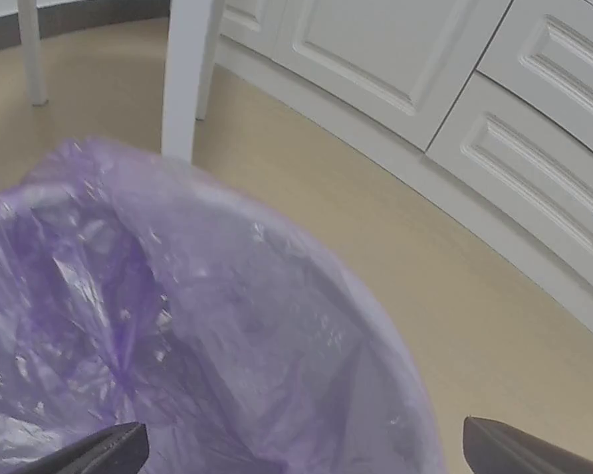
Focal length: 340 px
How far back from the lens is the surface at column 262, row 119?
71.8 cm.

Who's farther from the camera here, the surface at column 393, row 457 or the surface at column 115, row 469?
The surface at column 393, row 457 is further away.

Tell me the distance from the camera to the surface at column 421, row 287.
Roughly 50.8 cm.

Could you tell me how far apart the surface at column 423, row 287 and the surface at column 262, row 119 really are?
Around 47.0 cm, point to point.

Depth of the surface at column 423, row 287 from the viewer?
I'd estimate 50.9 cm.

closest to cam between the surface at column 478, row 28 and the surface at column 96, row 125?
Going with the surface at column 478, row 28.

